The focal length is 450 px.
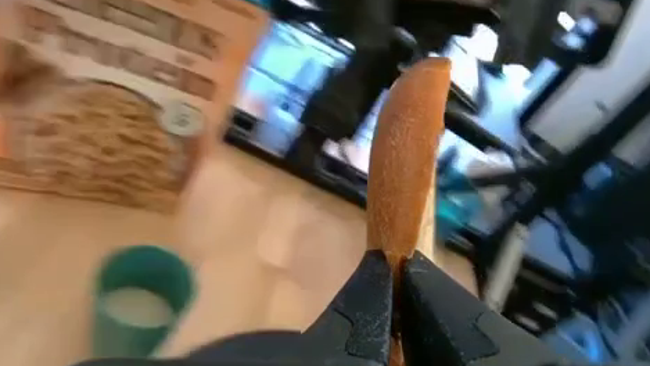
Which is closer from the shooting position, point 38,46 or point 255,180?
point 38,46

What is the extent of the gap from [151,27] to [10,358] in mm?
308

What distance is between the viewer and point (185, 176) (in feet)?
1.755

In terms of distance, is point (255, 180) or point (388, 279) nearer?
point (388, 279)

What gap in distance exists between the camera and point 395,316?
0.089 metres

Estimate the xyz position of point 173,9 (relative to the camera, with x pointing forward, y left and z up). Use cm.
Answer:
(40.6, 13.3, 15.4)

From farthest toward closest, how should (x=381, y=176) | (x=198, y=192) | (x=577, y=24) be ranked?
1. (x=198, y=192)
2. (x=577, y=24)
3. (x=381, y=176)

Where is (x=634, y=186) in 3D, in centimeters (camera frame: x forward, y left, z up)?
(264.9, -190.9, -2.1)

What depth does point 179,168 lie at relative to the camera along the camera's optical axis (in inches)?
20.72

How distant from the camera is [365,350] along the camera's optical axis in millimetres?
60

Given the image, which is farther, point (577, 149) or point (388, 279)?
point (577, 149)

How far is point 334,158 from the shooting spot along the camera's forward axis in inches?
30.91

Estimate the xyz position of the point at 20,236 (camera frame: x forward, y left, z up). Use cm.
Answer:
(46.0, 30.4, -5.4)

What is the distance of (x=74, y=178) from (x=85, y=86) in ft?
0.370

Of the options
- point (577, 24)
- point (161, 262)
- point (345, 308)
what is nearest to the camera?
point (345, 308)

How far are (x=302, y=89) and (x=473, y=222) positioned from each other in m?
0.428

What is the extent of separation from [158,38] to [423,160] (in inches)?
15.14

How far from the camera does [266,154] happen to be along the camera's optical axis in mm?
725

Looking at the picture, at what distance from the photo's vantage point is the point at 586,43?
24.0 cm

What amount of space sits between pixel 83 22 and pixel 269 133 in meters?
0.378

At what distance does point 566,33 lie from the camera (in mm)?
232

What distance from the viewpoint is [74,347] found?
0.410m
